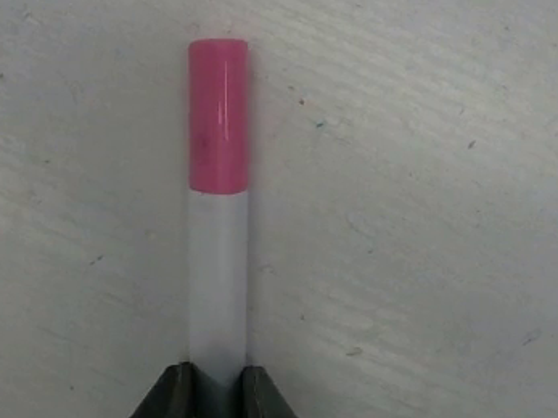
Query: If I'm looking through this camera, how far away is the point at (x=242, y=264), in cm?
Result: 13.9 centimetres
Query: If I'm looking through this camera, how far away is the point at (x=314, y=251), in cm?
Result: 14.5 centimetres
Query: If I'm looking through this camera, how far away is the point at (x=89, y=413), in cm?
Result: 14.7 centimetres
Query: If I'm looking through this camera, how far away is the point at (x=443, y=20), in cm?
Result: 13.8 centimetres
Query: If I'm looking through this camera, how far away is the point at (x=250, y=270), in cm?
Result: 14.4 centimetres
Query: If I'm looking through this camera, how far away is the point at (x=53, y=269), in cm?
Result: 14.0 centimetres
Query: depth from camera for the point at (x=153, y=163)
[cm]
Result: 13.8 centimetres
